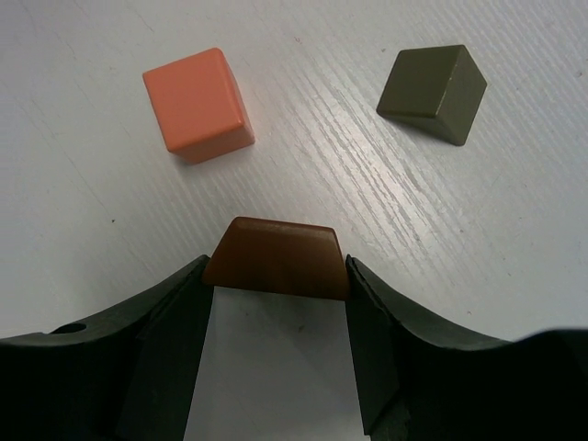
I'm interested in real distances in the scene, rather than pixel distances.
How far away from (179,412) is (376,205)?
0.105m

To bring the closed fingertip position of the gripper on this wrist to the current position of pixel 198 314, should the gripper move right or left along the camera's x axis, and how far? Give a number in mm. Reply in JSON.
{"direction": "left", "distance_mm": 26}

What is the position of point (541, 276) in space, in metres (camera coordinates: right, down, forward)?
(0.106, 0.021, 0.152)

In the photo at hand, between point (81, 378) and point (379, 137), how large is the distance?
0.134m

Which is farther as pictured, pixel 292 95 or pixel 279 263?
pixel 292 95

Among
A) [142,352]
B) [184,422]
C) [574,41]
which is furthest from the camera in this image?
[574,41]

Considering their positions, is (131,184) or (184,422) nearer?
(184,422)

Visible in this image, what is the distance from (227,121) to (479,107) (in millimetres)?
106

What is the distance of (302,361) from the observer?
15.5 centimetres

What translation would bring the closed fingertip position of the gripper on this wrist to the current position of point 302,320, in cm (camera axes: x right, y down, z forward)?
(1.0, 2.4, 0.5)

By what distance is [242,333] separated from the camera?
0.510 ft

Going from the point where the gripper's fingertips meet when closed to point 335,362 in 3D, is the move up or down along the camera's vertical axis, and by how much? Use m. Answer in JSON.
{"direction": "down", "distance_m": 0.042}

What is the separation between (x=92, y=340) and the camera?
0.063 meters

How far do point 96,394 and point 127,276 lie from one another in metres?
0.104

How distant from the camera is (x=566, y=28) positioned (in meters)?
0.150

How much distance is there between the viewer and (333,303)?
0.506 feet

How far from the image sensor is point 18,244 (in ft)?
0.517

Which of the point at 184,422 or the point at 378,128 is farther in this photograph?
the point at 378,128

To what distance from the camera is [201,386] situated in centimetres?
15.6

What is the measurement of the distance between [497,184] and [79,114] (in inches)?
7.20

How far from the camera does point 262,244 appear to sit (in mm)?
122

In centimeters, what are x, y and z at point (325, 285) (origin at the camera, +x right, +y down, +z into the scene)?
(1.1, 2.0, 12.1)

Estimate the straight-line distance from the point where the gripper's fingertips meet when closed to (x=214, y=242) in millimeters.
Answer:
30

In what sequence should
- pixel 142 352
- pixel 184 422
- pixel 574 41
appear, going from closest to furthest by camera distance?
1. pixel 142 352
2. pixel 184 422
3. pixel 574 41

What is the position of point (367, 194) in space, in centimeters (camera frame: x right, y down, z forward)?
(3.1, -1.3, 15.3)

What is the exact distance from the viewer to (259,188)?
15.4 cm
